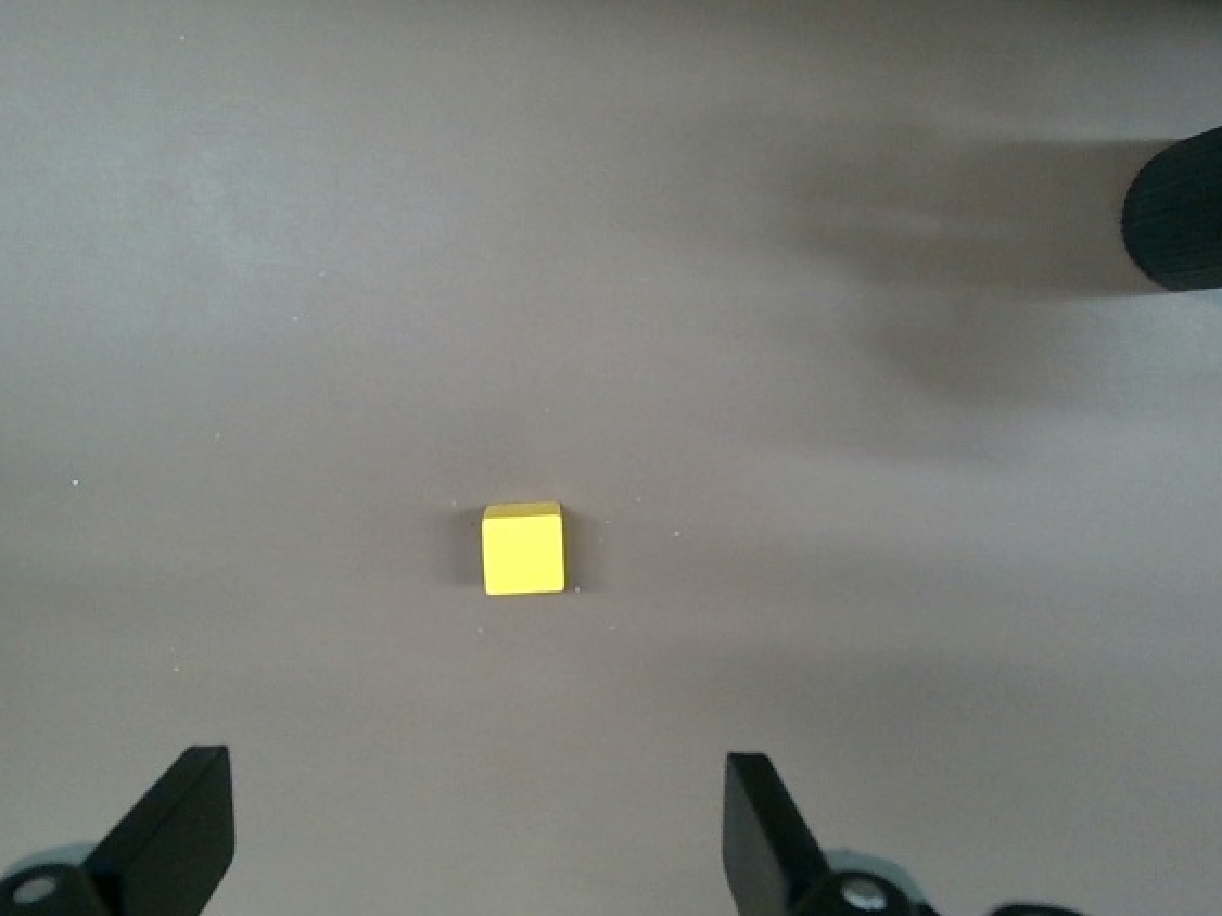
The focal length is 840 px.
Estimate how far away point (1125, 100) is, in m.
0.53
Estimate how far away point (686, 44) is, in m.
0.53
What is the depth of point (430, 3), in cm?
52.7
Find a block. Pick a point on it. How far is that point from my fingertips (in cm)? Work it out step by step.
Where the fingertips would meet: at (486, 773), depth: about 16.4 cm
Block: at (522, 548), depth: about 52.3 cm
Forward = object depth - fingertip depth = 52.3 - 16.4 = 35.9 cm
Right of the fingertips: about -0.1 cm
Down from the fingertips: about -1.0 cm
Total distance = sqrt(forward^2 + right^2 + down^2) = sqrt(35.9^2 + (-0.1)^2 + (-1.0)^2) = 35.9 cm
